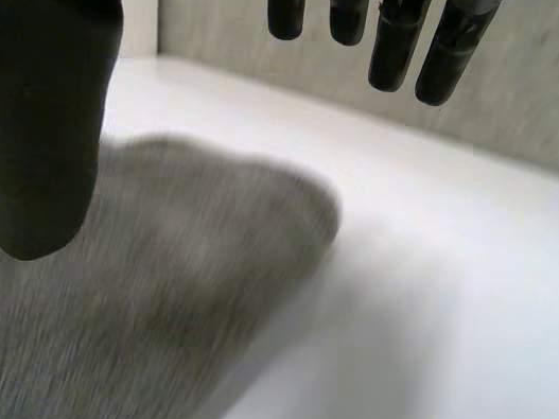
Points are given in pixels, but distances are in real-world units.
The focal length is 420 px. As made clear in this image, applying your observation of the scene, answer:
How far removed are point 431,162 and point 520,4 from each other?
8.47 inches

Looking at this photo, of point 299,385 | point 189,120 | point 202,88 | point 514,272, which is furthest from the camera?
point 202,88

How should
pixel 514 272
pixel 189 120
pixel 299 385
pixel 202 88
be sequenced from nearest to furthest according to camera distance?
pixel 299 385 < pixel 514 272 < pixel 189 120 < pixel 202 88

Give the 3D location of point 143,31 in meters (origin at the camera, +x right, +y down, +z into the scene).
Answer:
(-0.268, -0.352, 0.798)

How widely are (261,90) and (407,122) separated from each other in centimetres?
24.1

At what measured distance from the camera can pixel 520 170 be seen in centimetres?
52.4

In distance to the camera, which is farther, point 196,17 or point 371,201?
point 196,17

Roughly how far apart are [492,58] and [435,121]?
0.345 ft

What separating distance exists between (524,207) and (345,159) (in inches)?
7.21

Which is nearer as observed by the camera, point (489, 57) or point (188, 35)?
point (489, 57)

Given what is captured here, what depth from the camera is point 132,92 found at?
0.575 meters

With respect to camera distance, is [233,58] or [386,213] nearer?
[386,213]

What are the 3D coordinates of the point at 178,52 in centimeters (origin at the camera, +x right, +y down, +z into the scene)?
(-20.5, -32.0, 83.0)

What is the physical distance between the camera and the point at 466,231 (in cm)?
34.9

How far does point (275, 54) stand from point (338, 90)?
0.135m

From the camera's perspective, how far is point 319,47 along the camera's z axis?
651 millimetres

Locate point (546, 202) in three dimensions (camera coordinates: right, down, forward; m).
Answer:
(0.279, -0.008, 0.442)

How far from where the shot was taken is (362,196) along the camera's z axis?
1.244 feet

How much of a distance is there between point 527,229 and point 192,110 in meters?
0.397

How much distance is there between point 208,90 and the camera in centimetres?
63.9

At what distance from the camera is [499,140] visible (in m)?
0.550

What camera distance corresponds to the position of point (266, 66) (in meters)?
0.720

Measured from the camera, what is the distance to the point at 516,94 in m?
0.521
